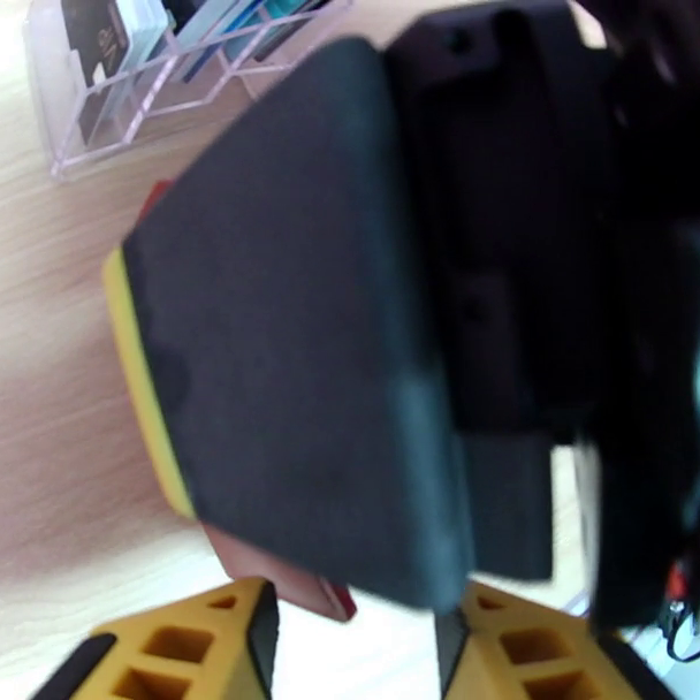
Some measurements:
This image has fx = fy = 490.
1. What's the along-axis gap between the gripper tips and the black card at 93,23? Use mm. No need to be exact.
103
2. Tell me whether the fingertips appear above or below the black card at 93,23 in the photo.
Below
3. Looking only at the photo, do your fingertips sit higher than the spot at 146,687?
Yes
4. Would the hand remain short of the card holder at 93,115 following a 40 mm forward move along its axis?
Yes
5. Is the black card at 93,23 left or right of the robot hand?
left
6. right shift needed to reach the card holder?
No
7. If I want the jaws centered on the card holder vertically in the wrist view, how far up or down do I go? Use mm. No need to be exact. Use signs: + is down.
-98
